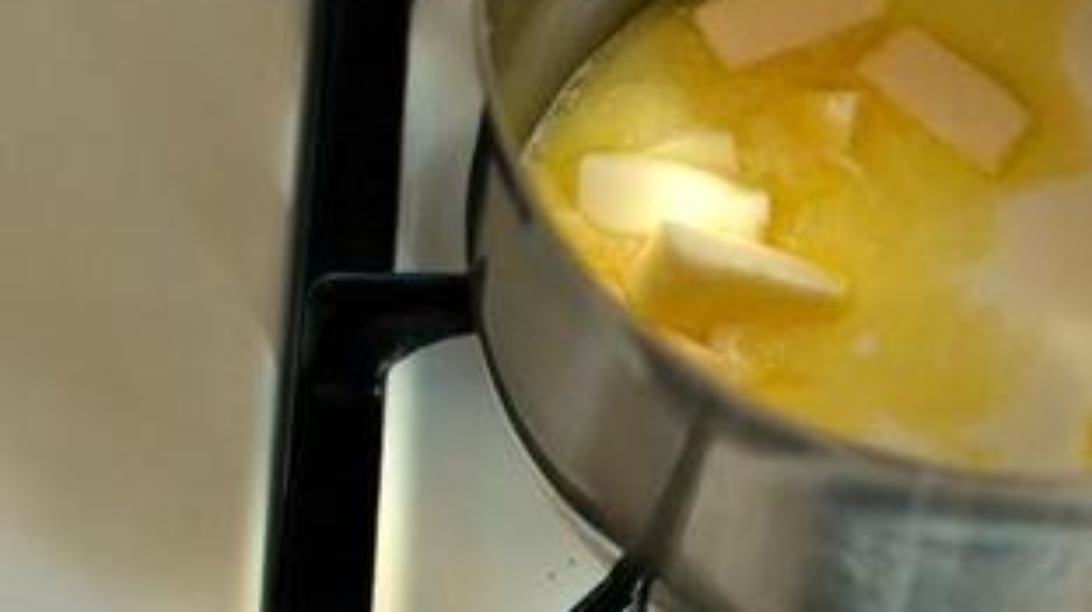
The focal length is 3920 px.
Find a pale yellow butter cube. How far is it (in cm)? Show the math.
Position in the image: (726, 281)
Endpoints: (631, 278), (845, 292)
Size in the image = √((845 - 631)² + (292 - 278)²) = 214 px
Actual size ≈ 3.3 cm
Distance from the camera = focal length · actual size / size in the image = 3920 · 3.3 / 214 = 60.4 cm
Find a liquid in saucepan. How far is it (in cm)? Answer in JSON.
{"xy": [967, 208], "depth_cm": 63.3}
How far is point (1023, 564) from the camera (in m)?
0.520
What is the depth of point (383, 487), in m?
0.596
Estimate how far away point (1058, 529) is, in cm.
51.4
